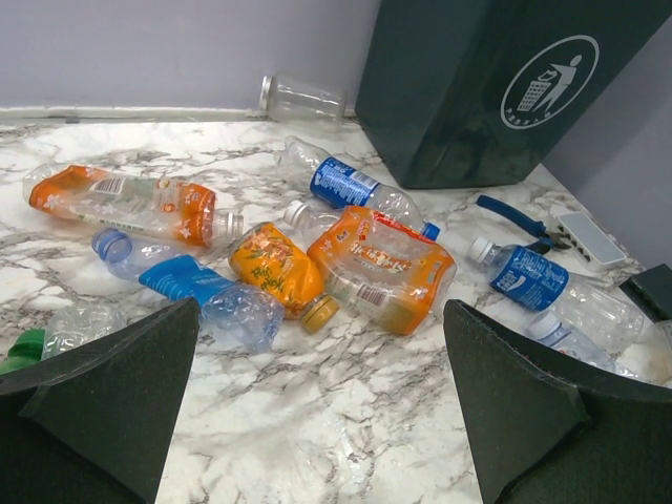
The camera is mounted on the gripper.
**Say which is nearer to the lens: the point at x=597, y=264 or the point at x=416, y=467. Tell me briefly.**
The closer one is the point at x=416, y=467.

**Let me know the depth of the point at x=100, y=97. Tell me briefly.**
Close to 56.0 cm.

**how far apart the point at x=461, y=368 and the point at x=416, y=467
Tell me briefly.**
Roughly 28.1 cm.

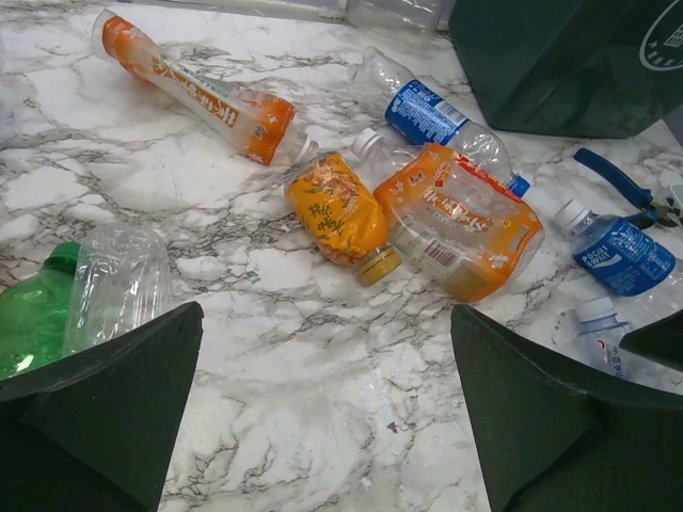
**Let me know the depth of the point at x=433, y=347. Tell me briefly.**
Close to 37.4 cm.

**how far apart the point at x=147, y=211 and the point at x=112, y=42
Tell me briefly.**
Roughly 14.3 cm.

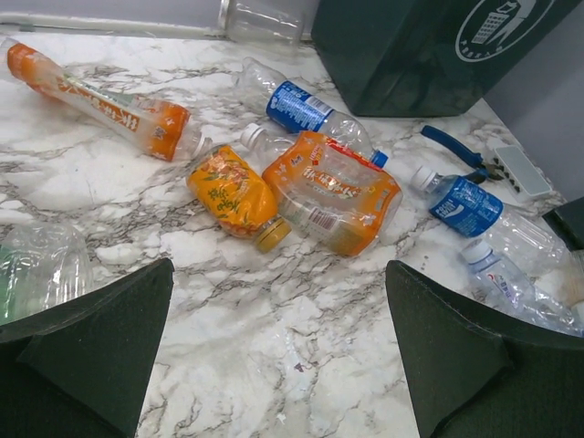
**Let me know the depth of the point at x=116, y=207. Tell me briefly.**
Close to 36.6 cm.

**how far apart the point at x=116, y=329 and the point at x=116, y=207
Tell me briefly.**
Roughly 29.9 cm.

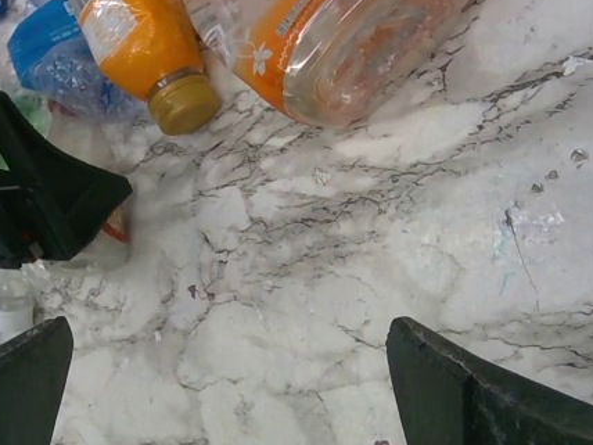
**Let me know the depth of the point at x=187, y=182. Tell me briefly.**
Close to 35.8 cm.

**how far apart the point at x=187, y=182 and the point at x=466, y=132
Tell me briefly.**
Roughly 18.2 cm.

